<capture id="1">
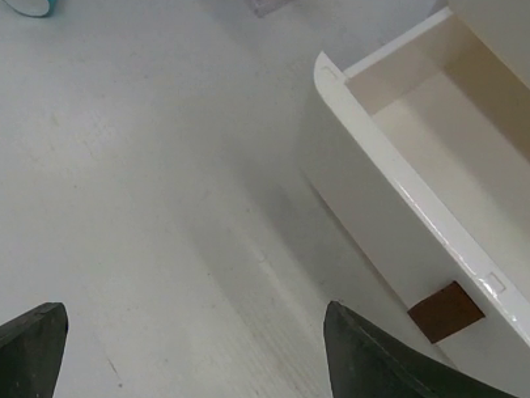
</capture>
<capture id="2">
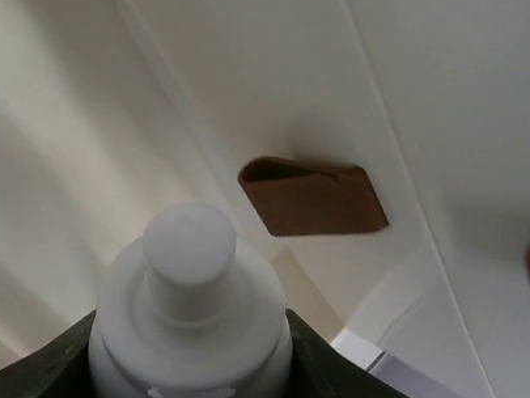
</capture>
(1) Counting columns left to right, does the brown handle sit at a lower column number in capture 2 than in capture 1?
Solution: Yes
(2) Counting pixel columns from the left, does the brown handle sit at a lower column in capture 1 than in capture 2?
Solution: No
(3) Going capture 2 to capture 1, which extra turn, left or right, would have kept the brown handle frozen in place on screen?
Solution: Right
